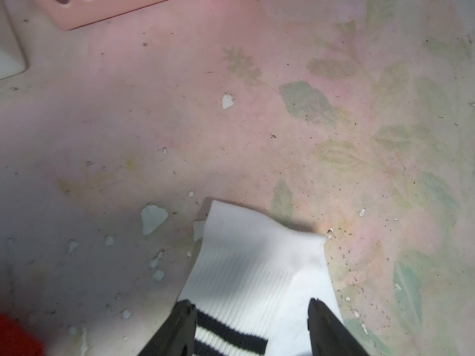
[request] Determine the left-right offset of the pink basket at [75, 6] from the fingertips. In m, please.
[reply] 0.114 metres to the left
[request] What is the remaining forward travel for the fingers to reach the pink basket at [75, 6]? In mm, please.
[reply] 105 millimetres
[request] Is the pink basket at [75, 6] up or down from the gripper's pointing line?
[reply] up
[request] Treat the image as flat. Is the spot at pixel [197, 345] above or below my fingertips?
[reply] below
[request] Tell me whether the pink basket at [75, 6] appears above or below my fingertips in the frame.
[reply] above
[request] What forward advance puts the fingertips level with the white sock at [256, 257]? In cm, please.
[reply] 5.2 centimetres
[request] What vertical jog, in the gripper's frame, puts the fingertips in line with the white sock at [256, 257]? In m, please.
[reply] 0.027 metres down
